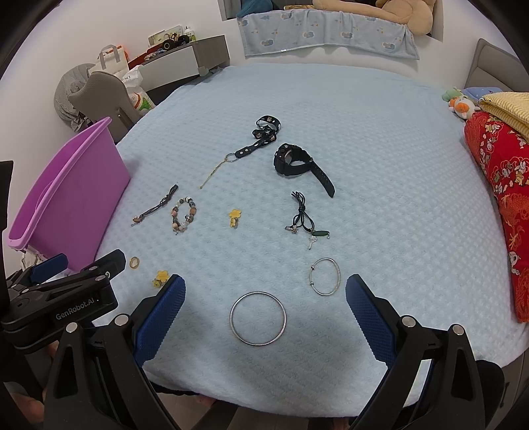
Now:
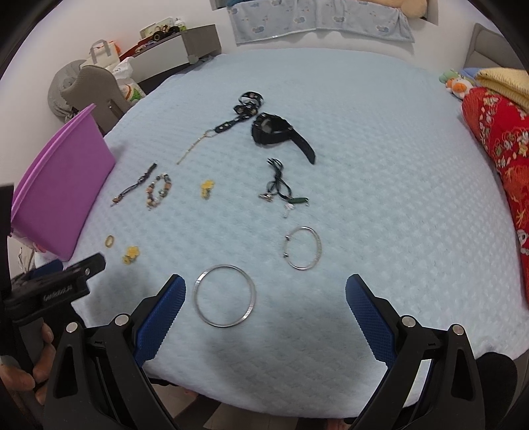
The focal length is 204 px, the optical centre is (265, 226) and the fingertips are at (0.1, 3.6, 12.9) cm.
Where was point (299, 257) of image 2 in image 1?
[322, 285]
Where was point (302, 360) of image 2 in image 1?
[326, 370]
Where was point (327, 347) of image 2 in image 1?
[346, 358]
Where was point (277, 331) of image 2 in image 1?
[305, 347]
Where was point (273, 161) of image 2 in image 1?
[297, 194]
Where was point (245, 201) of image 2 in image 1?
[273, 232]
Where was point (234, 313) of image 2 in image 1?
[269, 333]
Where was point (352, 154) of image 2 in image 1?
[365, 187]
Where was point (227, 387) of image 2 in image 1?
[262, 396]
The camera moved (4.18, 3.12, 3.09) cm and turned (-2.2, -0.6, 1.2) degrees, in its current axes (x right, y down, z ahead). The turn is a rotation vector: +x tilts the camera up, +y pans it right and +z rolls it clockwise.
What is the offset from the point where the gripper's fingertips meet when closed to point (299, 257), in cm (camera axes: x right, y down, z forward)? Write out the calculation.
Same point in image 1: (322, 285)
Lens distortion: too large to triangulate
Depth ≈ 22.4 cm
Right of the camera = (x - centre x) * depth / focal length = (299 - 265) * 22.4 / 204 = 3.7 cm
Down from the camera = (y - centre y) * depth / focal length = (257 - 226) * 22.4 / 204 = 3.4 cm
From the fingertips = (right, down, depth) - fingertips = (3.7, 3.4, 22.4) - (0.1, 3.6, 12.9) = (3.6, -0.2, 9.5) cm
Between the fingers? no
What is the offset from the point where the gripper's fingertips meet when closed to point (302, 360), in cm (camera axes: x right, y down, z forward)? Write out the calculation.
Same point in image 1: (326, 370)
Lens distortion: too large to triangulate
Depth ≈ 16.5 cm
Right of the camera ≈ 3.6 cm
Down from the camera ≈ 13.0 cm
From the fingertips = (right, down, depth) - fingertips = (3.6, 13.0, 16.5) - (0.1, 3.6, 12.9) = (3.5, 9.4, 3.6) cm
Between the fingers? no
